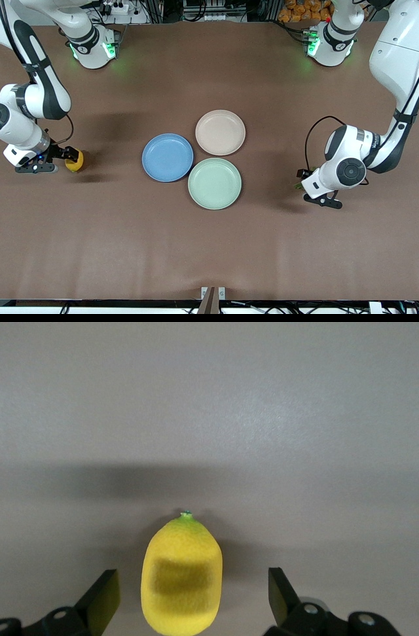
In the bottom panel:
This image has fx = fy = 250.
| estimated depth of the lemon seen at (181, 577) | 16.6 centimeters |
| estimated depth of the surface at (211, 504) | 21.1 centimeters |
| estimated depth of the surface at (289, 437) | 20.5 centimeters |
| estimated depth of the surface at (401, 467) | 20.9 centimeters |
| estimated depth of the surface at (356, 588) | 22.2 centimeters |
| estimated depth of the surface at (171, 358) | 19.6 centimeters |
